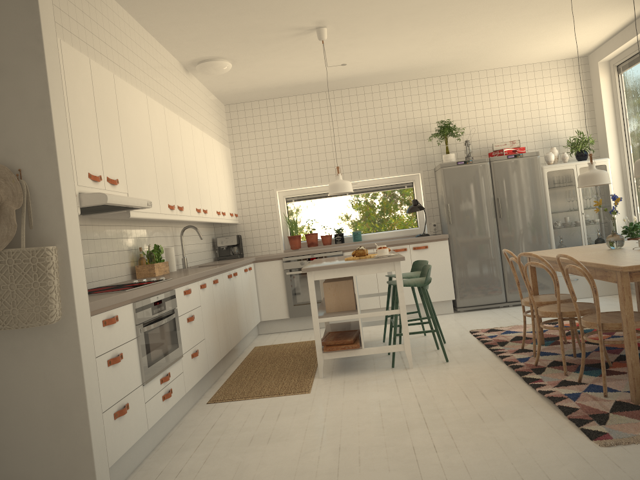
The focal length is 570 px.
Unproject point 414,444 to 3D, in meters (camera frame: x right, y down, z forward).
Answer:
(0.48, 1.03, 2.89)

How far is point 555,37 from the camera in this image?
6.07 m

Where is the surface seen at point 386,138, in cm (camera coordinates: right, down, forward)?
(84, -128, 720)

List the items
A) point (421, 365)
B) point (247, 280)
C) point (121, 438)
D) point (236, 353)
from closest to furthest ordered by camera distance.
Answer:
point (121, 438)
point (421, 365)
point (236, 353)
point (247, 280)

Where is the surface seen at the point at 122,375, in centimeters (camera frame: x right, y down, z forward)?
(-98, 68, 285)

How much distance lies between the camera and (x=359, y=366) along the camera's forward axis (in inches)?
184

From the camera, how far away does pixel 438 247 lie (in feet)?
21.8

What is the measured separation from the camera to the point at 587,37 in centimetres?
621

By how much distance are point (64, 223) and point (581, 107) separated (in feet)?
21.5

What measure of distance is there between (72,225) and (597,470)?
2.42m

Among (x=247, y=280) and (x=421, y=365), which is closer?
(x=421, y=365)

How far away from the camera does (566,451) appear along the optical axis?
8.49 feet

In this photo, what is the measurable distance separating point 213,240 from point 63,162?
4.88 meters

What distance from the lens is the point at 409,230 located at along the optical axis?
7.34m

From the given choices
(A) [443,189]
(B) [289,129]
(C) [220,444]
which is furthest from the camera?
(B) [289,129]

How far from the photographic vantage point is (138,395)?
9.88 feet

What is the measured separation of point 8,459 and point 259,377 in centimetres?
243

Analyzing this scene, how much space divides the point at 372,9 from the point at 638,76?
343cm

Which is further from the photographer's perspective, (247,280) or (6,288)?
(247,280)

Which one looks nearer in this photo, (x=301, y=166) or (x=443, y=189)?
(x=443, y=189)

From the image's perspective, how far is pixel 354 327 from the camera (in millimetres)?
5327

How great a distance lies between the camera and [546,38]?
19.9ft

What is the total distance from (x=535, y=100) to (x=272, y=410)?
531cm
